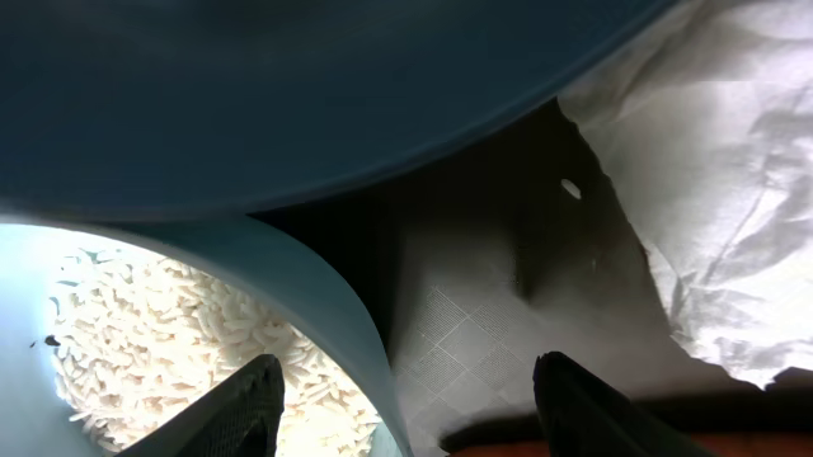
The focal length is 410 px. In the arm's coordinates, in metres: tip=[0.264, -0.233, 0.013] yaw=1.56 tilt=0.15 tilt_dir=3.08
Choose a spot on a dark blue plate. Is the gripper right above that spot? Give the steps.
Dark blue plate: pixel (318, 88)
Where the gripper would land: (405, 325)
Error right in the image ≈ -0.015 m
Error up in the image ≈ 0.063 m
Image right, in the arm's axes = (cos(yaw), sin(yaw)) = (cos(1.56), sin(1.56)) = (0.011, 1.000)
Image up, in the arm's axes = (-sin(yaw), cos(yaw)) = (-1.000, 0.011)
Move = error right × image right + error up × image up = -0.015 × (0.011, 1.000) + 0.063 × (-1.000, 0.011) = (-0.063, -0.014) m
Goal = tip + move = (0.264, -0.233) + (-0.063, -0.014) = (0.201, -0.247) m
Distance to move = √((-0.063)² + (-0.014)²) = 0.065 m
Lined up (within 0.02 m)? 0.065 ≥ 0.02, so no
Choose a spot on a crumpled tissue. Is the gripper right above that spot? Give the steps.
Crumpled tissue: pixel (718, 165)
Where the gripper would land: (405, 325)
Error right in the image ≈ 0.057 m
Error up in the image ≈ 0.051 m
Image right, in the arm's axes = (cos(yaw), sin(yaw)) = (cos(1.56), sin(1.56)) = (0.011, 1.000)
Image up, in the arm's axes = (-sin(yaw), cos(yaw)) = (-1.000, 0.011)
Move = error right × image right + error up × image up = 0.057 × (0.011, 1.000) + 0.051 × (-1.000, 0.011) = (-0.050, 0.058) m
Goal = tip + move = (0.264, -0.233) + (-0.050, 0.058) = (0.214, -0.175) m
Distance to move = √((-0.050)² + 0.058²) = 0.077 m
Lined up (within 0.02 m)? 0.077 ≥ 0.02, so no
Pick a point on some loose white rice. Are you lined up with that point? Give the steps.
Loose white rice: pixel (178, 337)
Where the gripper would land: (405, 325)
Error right in the image ≈ -0.059 m
Error up in the image ≈ 0.001 m
Image right, in the arm's axes = (cos(yaw), sin(yaw)) = (cos(1.56), sin(1.56)) = (0.011, 1.000)
Image up, in the arm's axes = (-sin(yaw), cos(yaw)) = (-1.000, 0.011)
Move = error right × image right + error up × image up = -0.059 × (0.011, 1.000) + 0.001 × (-1.000, 0.011) = (-0.002, -0.059) m
Goal = tip + move = (0.264, -0.233) + (-0.002, -0.059) = (0.262, -0.292) m
Distance to move = √((-0.002)² + (-0.059)²) = 0.059 m
Lined up (within 0.02 m)? 0.059 ≥ 0.02, so no
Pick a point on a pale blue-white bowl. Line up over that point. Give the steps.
Pale blue-white bowl: pixel (343, 323)
Where the gripper would land: (405, 325)
Error right in the image ≈ -0.011 m
Error up in the image ≈ 0.020 m
Image right, in the arm's axes = (cos(yaw), sin(yaw)) = (cos(1.56), sin(1.56)) = (0.011, 1.000)
Image up, in the arm's axes = (-sin(yaw), cos(yaw)) = (-1.000, 0.011)
Move = error right × image right + error up × image up = -0.011 × (0.011, 1.000) + 0.020 × (-1.000, 0.011) = (-0.020, -0.011) m
Goal = tip + move = (0.264, -0.233) + (-0.020, -0.011) = (0.244, -0.244) m
Distance to move = √((-0.020)² + (-0.011)²) = 0.023 m
Lined up before the move (within 0.02 m)? 0.023 ≥ 0.02, so no
